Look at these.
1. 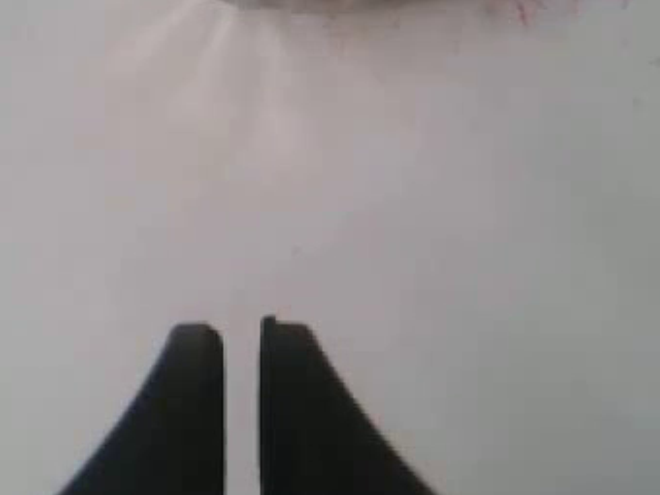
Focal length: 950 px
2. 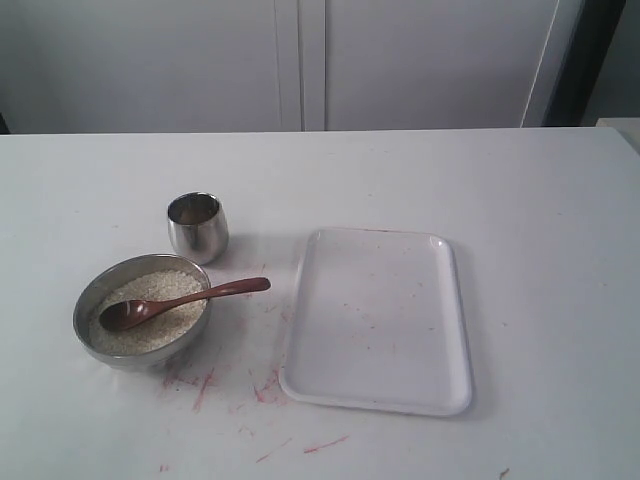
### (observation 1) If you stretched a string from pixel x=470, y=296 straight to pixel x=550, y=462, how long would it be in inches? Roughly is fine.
approx. 2 in

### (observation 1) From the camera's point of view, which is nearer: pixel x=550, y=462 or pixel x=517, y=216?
pixel x=550, y=462

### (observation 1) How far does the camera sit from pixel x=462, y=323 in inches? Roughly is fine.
approx. 12 in

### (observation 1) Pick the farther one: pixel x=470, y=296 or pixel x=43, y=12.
pixel x=43, y=12

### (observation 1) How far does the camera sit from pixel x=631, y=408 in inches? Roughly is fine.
approx. 11 in

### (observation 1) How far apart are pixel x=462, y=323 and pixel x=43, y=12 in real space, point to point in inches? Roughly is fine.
approx. 10 in

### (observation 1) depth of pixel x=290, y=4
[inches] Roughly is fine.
approx. 13 in

